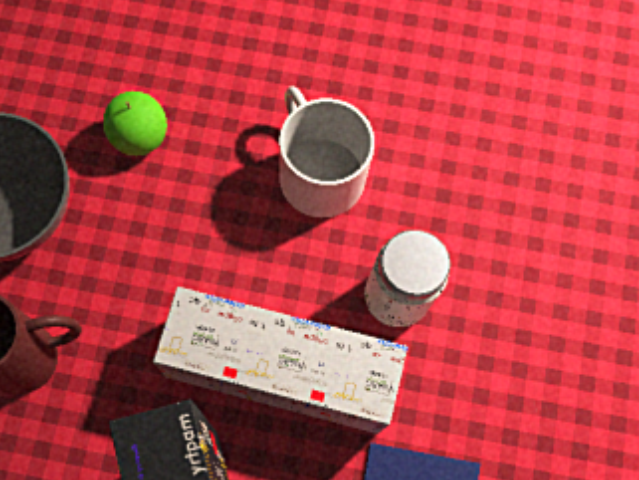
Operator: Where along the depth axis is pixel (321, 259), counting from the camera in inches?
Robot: 28.5 inches
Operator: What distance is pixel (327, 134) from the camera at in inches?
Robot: 29.8 inches
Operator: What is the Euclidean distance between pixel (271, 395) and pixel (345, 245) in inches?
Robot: 7.4 inches
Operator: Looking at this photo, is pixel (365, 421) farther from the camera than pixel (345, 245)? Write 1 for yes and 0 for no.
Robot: 0
